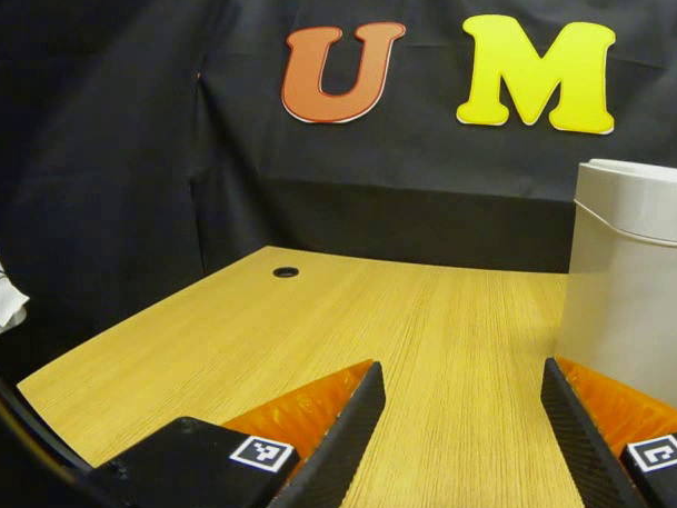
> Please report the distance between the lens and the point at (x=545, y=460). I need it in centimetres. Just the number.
24.2
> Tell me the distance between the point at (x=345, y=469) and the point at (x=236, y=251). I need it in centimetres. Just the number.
90.8
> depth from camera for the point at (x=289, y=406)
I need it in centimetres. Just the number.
11.8
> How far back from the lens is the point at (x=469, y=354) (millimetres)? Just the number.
441
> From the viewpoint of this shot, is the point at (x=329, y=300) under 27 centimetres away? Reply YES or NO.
NO.
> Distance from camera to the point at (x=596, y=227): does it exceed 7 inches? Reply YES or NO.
YES.
